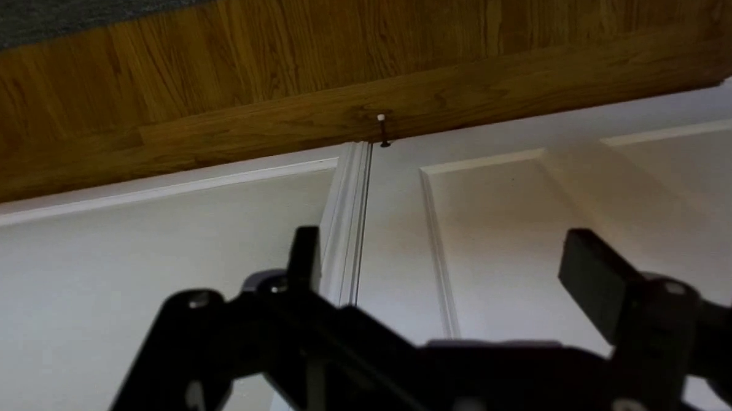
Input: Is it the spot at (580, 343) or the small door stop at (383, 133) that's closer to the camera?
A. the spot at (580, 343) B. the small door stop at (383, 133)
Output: A. the spot at (580, 343)
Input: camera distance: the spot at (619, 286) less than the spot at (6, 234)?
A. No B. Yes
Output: B. Yes
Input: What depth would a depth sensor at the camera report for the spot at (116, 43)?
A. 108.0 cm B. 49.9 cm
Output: A. 108.0 cm
